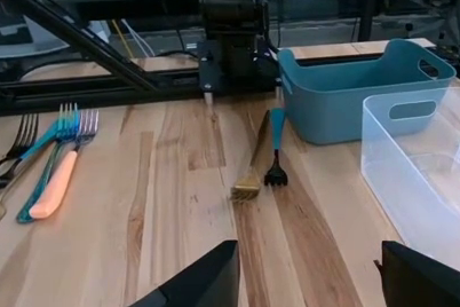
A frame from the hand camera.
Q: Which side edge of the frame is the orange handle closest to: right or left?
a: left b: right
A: a
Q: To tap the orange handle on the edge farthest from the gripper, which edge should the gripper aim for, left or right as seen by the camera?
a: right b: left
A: b
